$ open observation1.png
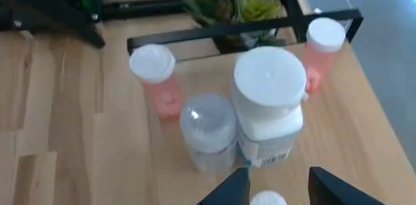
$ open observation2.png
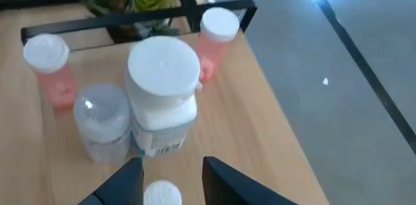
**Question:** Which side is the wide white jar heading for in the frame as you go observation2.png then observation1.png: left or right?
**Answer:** Right

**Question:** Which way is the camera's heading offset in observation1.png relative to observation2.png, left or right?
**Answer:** Left

